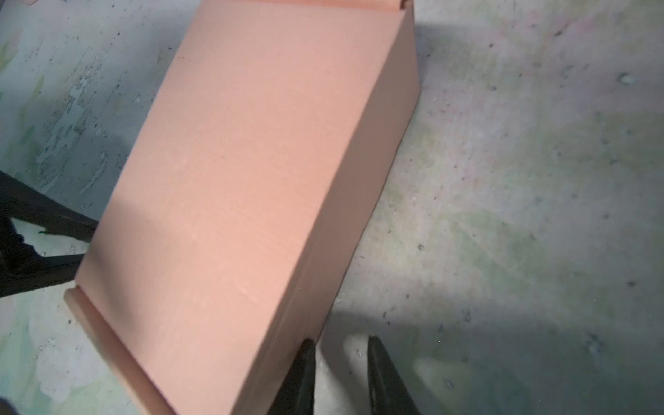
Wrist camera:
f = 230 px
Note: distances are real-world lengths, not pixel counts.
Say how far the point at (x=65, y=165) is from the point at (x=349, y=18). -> About 278 millimetres apart.
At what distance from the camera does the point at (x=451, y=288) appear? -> Depth: 92 millimetres.
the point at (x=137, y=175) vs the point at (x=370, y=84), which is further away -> The point at (x=137, y=175) is further away.
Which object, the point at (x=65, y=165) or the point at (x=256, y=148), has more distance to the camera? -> The point at (x=65, y=165), by depth.
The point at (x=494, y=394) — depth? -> About 83 millimetres.
